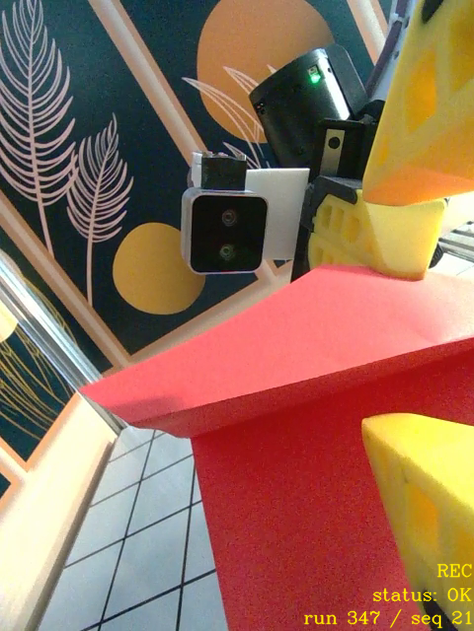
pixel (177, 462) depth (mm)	577
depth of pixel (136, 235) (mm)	734
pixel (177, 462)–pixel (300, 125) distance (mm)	488
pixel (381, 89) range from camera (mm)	308
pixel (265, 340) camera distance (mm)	101
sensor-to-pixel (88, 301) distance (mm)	772
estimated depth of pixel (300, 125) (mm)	255
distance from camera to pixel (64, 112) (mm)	664
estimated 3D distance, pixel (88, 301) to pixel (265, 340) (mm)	739
